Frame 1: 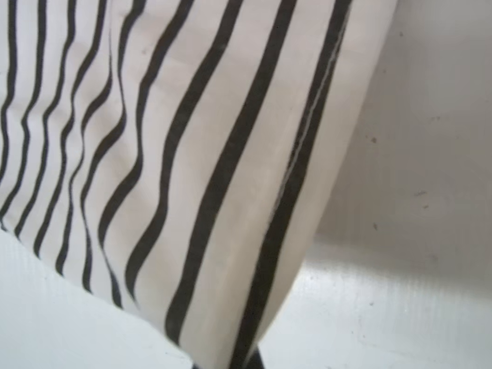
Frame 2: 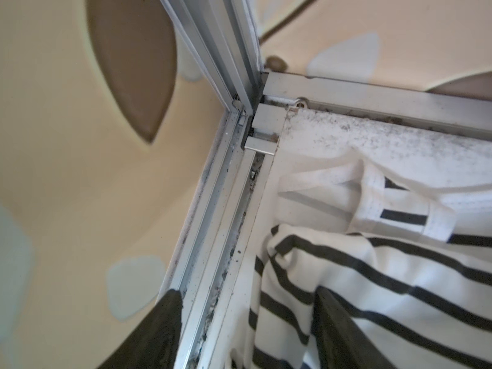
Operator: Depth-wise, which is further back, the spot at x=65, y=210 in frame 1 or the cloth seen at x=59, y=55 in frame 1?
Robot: The spot at x=65, y=210 in frame 1 is the farther one.
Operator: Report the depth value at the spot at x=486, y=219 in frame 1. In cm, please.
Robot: That's 12.6 cm.
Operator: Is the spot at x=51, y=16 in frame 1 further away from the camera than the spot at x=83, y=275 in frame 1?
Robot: no
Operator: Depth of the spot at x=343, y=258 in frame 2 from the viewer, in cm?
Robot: It's 9.1 cm away.
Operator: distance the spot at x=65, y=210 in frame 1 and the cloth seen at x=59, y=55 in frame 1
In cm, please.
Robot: Roughly 7.1 cm in a straight line.
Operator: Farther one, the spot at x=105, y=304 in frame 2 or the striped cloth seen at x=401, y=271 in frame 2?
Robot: I'd go with the spot at x=105, y=304 in frame 2.
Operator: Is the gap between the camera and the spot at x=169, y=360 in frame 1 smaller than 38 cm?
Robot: yes
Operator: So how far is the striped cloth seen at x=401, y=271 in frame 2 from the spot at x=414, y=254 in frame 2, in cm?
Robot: Roughly 1.0 cm in a straight line.
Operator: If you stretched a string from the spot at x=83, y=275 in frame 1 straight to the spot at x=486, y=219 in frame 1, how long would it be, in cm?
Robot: The distance is about 18.6 cm.
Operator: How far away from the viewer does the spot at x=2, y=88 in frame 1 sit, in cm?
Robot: I'd say 14.2 cm.
